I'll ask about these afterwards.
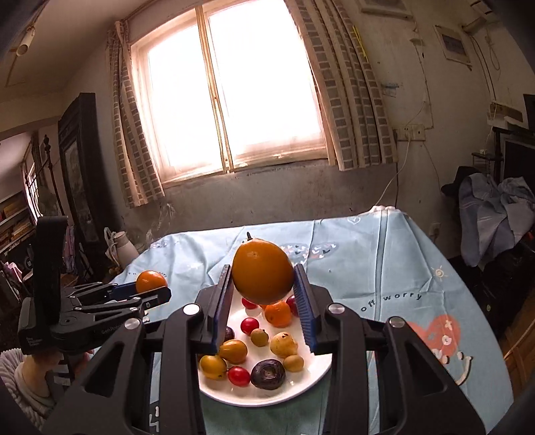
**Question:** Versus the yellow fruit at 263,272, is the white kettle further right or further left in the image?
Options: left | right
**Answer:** left

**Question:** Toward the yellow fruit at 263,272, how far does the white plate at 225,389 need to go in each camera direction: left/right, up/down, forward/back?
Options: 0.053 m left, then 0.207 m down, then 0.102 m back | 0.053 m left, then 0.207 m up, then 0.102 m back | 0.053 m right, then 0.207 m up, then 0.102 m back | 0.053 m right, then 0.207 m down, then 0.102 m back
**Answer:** 0.053 m right, then 0.207 m up, then 0.102 m back

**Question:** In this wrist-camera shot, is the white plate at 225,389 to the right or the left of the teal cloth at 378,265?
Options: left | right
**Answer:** left

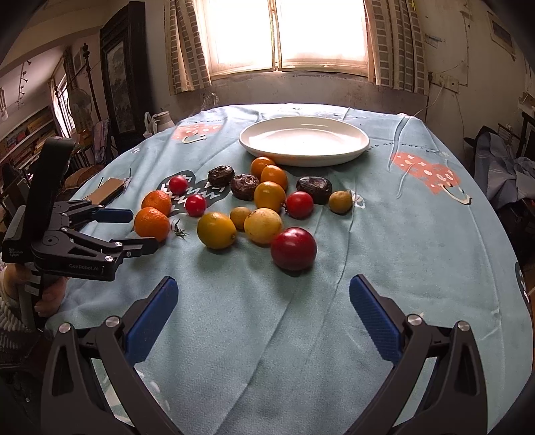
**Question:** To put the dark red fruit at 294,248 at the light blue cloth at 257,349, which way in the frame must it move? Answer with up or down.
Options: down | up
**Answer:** down

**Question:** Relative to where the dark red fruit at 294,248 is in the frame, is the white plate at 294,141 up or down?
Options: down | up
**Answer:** up

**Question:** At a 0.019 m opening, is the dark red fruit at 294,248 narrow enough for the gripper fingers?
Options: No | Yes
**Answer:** No

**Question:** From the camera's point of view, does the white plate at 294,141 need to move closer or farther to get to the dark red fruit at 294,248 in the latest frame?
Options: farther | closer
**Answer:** closer

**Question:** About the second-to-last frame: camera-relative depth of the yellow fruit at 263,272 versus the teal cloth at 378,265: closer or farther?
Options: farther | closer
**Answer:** closer

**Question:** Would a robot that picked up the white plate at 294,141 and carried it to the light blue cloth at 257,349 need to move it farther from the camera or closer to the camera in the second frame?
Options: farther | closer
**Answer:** closer

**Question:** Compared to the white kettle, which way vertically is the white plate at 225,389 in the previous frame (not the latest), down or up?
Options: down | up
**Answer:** down

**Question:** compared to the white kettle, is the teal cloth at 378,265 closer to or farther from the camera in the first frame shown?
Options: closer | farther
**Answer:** closer

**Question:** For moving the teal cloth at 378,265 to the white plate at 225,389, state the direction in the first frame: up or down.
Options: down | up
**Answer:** down

